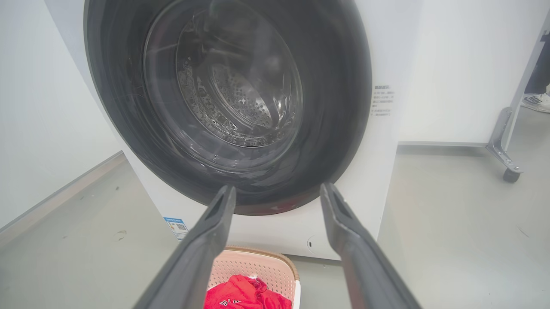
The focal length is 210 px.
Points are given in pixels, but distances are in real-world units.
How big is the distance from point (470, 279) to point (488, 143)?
0.704 m

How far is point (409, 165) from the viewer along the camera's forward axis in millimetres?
863

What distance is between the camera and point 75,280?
0.659m

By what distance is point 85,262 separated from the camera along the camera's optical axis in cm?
71.7

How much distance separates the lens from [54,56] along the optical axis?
0.874m

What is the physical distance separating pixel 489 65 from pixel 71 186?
190.2 cm

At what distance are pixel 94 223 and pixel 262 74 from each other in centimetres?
96.9

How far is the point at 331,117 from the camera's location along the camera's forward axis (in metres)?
0.312

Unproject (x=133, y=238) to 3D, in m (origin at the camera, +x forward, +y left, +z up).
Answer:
(0.784, 0.526, -0.249)

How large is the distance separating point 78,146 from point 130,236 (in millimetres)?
652

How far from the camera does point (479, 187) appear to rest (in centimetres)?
72.3

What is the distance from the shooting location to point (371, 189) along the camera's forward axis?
16.25 inches

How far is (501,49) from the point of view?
2.194 ft

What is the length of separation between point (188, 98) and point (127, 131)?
0.426 feet

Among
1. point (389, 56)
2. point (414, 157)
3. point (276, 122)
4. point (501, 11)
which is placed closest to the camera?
point (389, 56)

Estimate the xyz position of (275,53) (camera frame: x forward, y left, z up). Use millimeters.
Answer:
(346, -1, 195)

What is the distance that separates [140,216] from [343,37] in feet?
3.166

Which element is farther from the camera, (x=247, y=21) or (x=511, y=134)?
(x=511, y=134)

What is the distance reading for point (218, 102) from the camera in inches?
17.38

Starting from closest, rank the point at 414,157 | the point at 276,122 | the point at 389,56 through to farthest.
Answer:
the point at 389,56, the point at 276,122, the point at 414,157

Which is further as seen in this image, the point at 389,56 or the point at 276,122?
the point at 276,122

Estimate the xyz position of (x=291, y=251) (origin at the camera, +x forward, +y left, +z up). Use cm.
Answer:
(62.3, -5.1, -23.4)

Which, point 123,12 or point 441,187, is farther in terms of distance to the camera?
point 441,187
